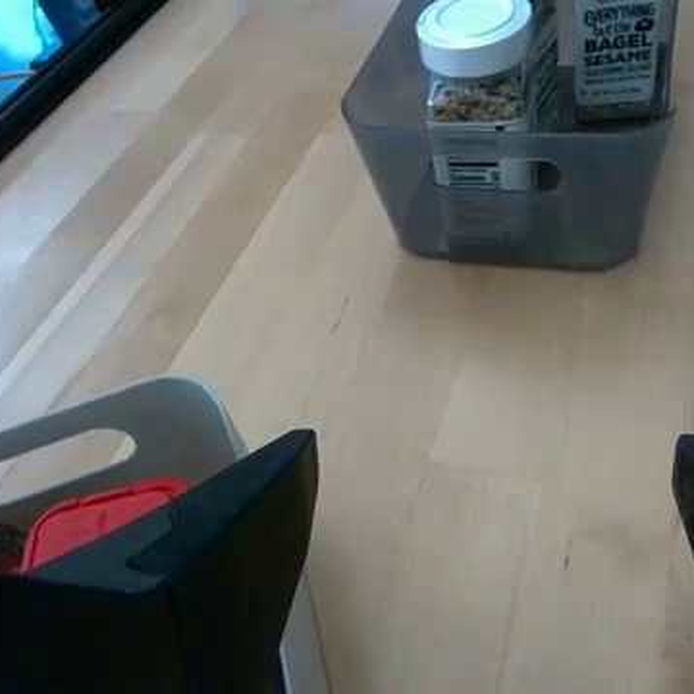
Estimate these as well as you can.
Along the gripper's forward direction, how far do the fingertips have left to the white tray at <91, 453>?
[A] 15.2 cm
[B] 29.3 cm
A
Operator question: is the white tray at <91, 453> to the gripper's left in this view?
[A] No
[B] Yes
B
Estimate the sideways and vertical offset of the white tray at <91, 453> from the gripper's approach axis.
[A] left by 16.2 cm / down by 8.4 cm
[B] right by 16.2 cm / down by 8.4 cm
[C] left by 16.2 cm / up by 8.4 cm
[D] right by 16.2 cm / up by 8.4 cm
A
